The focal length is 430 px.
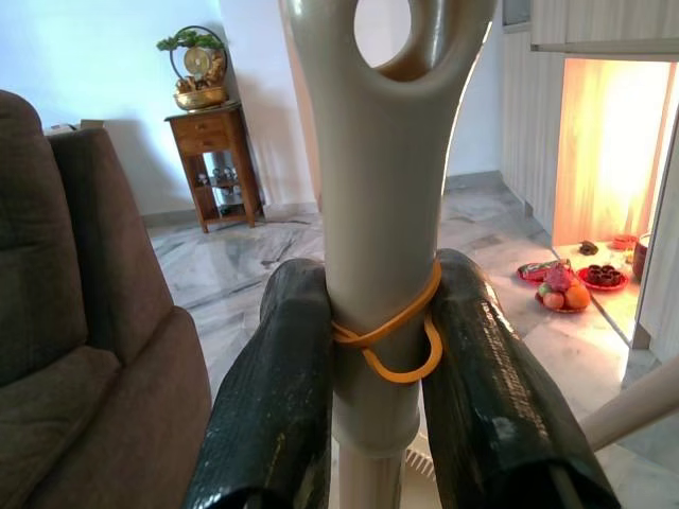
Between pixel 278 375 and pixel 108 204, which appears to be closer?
pixel 278 375

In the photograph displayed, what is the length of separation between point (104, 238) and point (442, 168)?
2.727ft

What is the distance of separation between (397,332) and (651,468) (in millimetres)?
1095

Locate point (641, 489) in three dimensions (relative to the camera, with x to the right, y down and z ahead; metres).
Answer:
(0.576, 0.459, 0.843)

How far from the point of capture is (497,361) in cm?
6.1

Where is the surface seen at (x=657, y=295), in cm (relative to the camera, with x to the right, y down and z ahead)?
(78.7, 10.4, 108.6)

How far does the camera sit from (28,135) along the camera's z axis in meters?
0.697

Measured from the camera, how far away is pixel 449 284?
78 millimetres

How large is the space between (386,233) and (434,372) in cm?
2.6

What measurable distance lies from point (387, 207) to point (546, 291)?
1500mm

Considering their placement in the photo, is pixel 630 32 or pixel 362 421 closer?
pixel 362 421

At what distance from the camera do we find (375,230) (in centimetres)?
6.8

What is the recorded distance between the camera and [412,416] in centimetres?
9.7

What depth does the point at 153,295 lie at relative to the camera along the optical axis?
2.716 feet

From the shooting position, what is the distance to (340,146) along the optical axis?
6.4 centimetres

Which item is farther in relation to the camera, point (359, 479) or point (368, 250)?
point (359, 479)

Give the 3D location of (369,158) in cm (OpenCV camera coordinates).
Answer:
(0.4, -1.4, 6.3)

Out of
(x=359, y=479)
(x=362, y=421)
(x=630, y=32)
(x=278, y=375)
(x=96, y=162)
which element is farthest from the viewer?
(x=630, y=32)

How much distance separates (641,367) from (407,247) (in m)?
1.351

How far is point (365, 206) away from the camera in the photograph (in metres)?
0.066

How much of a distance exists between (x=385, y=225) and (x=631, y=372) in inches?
52.42

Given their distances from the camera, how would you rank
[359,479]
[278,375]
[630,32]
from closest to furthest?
[278,375], [359,479], [630,32]

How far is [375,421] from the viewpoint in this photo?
0.301ft
